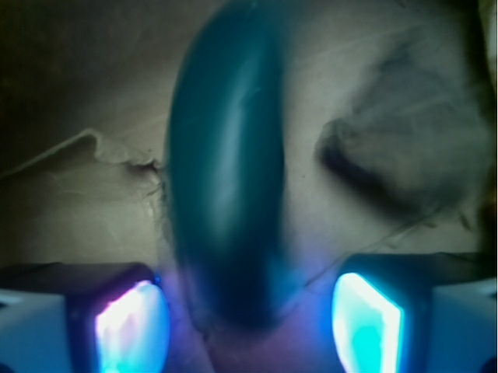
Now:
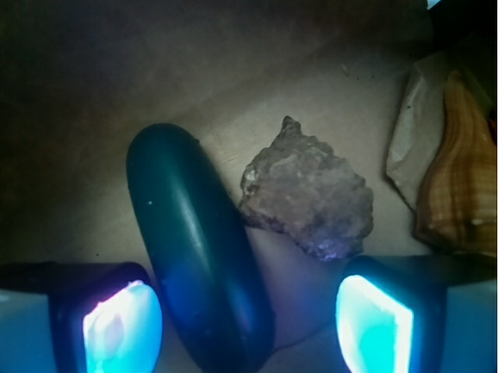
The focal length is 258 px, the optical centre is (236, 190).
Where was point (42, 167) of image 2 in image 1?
[98, 41]
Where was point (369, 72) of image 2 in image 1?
[427, 8]
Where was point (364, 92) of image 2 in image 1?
[424, 23]
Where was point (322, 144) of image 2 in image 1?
moved
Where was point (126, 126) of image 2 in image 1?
[194, 12]
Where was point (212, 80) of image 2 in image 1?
out of view
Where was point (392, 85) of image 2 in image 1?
[447, 22]
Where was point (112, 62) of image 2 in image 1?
out of view
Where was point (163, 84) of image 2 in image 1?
out of view
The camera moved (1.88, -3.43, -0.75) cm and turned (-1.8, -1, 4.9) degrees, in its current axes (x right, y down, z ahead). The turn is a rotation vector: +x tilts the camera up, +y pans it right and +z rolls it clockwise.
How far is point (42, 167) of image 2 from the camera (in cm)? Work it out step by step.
In image 1: (98, 41)
Lens distortion: too large to triangulate
Depth by eye ≈ 7.7 cm
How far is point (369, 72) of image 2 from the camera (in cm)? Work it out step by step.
In image 1: (427, 8)
Lens distortion: too large to triangulate
Depth by eye ≈ 8.9 cm
